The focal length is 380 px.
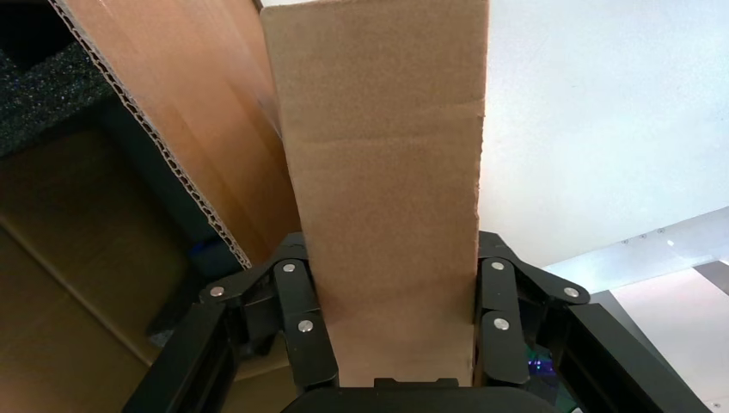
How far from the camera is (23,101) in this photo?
0.909ft

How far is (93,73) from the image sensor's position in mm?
267

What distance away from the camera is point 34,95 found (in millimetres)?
275

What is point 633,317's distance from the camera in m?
0.825

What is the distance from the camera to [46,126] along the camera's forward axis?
0.939ft

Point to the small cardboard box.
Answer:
[387,172]
